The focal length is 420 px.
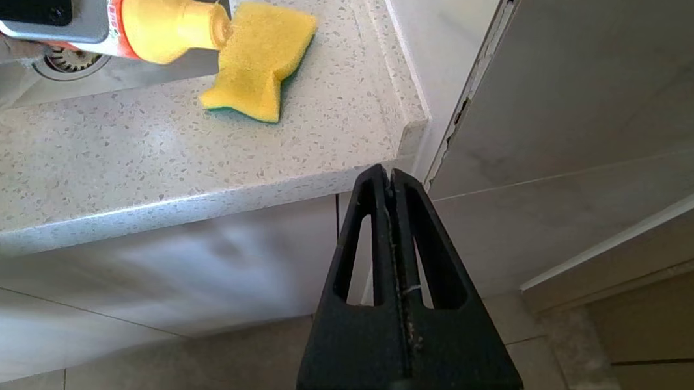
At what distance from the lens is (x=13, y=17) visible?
156mm

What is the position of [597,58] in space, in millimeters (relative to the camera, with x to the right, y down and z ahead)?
(120, -65, 199)

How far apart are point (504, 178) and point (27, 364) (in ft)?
2.825

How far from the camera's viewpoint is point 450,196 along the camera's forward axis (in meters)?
0.330

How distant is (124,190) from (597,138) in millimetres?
321

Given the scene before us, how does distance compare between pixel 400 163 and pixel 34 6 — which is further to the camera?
pixel 400 163

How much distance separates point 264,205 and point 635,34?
0.767 ft

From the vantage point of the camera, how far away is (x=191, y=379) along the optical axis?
862 millimetres

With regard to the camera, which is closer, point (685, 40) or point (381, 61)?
point (685, 40)

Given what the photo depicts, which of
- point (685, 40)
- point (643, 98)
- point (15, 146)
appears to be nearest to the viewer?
point (685, 40)

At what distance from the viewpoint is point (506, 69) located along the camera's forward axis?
0.632ft

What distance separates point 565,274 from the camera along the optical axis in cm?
76.7

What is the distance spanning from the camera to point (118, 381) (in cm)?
85.7

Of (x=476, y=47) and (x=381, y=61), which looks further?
(x=381, y=61)

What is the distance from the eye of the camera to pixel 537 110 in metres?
0.234

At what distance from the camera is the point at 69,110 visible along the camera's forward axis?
29.9 centimetres

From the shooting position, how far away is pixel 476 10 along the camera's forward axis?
174mm

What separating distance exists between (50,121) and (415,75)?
255 millimetres

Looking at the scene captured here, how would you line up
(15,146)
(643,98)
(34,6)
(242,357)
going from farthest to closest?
(242,357) > (15,146) > (643,98) > (34,6)

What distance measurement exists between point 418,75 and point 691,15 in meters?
0.132

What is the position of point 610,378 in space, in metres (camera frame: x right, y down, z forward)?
(0.558, 0.390, 0.870)

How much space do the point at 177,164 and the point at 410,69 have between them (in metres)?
0.166

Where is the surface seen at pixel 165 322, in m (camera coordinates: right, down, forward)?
(-0.295, 0.207, 0.675)
